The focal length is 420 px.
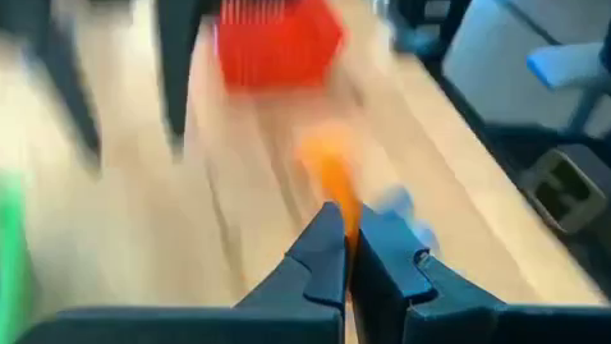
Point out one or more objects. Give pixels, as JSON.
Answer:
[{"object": "orange rubber band", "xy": [331, 169]}]

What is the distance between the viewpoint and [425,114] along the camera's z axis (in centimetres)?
37.6

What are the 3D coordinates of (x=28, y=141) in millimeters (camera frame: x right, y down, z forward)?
(-200, -22, 296)

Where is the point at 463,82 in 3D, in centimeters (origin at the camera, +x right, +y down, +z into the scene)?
(16.0, -9.1, 41.5)

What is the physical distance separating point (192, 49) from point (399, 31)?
36.1 cm

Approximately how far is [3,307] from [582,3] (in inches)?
120.20

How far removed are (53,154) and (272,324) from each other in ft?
1.027

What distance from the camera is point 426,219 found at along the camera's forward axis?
0.982 feet

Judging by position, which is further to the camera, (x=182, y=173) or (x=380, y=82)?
(x=380, y=82)

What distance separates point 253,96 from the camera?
0.359 m

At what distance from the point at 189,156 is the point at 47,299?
12.6 cm

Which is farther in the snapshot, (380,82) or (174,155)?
(380,82)

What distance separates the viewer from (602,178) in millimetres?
276

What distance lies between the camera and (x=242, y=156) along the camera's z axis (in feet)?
1.030

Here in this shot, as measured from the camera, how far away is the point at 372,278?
0.077m

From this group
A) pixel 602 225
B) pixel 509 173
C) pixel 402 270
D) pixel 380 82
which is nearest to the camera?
pixel 402 270

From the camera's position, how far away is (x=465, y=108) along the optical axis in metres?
0.388

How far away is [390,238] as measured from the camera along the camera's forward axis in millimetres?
83
